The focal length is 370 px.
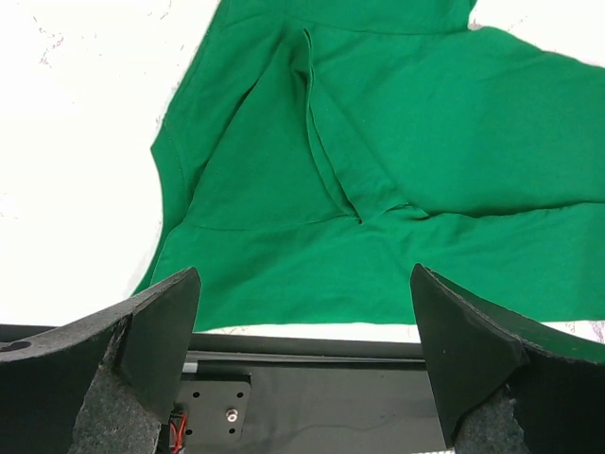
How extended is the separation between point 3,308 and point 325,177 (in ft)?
0.884

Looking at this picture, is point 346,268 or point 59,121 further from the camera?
point 346,268

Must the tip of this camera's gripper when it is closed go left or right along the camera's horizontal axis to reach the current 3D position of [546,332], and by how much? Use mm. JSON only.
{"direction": "right", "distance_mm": 55}

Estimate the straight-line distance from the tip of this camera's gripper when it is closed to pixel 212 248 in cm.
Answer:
17.2

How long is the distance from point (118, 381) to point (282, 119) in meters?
0.244

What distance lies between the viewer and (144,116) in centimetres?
27.1

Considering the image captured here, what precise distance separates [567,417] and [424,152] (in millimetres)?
309

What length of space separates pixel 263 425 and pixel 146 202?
0.247 meters

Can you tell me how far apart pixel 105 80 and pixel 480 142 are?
330 mm

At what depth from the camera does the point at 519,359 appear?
0.073 meters

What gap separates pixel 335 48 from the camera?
0.295m

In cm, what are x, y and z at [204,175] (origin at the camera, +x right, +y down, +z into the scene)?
(-8.0, -4.1, 28.7)

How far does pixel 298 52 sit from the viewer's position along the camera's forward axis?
28.6 cm

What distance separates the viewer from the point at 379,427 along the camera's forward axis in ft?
1.377

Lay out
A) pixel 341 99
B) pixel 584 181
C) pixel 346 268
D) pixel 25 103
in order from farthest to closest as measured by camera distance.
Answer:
pixel 584 181
pixel 346 268
pixel 341 99
pixel 25 103

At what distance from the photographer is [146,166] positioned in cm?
28.0

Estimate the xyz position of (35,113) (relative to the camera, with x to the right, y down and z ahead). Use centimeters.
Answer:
(-18.6, -7.8, 25.0)

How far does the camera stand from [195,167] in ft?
0.938

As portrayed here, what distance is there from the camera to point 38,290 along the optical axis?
0.918ft

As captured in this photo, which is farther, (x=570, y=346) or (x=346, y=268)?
(x=346, y=268)

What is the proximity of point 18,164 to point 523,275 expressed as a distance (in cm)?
49.3

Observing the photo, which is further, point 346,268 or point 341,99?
point 346,268

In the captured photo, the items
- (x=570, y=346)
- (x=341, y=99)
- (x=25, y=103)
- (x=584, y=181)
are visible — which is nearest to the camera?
(x=570, y=346)

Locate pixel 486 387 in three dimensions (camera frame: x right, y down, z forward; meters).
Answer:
(0.042, 0.037, 0.086)

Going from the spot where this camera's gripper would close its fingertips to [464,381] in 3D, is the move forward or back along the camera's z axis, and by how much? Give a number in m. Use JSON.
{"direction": "back", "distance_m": 0.051}

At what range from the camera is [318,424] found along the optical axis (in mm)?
392

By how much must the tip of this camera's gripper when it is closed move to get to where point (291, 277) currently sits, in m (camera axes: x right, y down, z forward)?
(-0.013, 0.026, 0.186)
